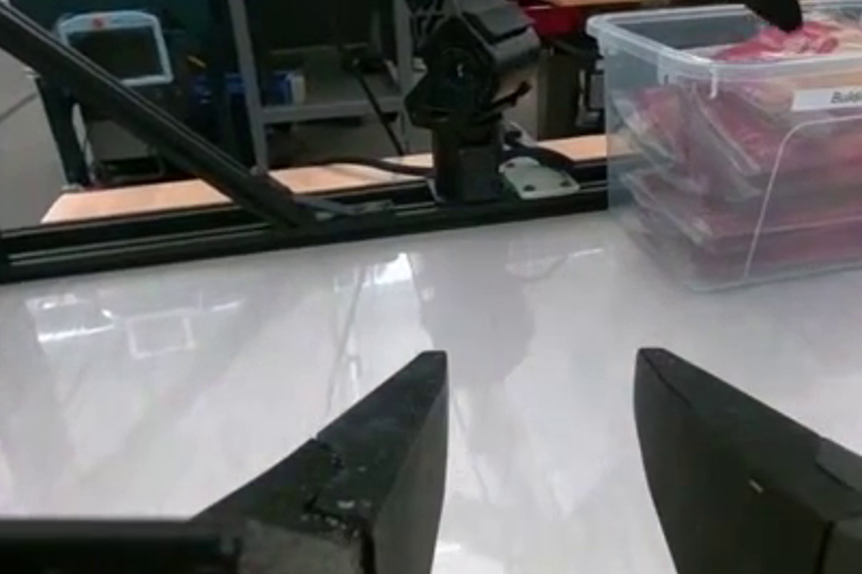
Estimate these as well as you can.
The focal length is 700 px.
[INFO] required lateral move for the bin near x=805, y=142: right
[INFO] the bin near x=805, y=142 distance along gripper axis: 29.4 cm
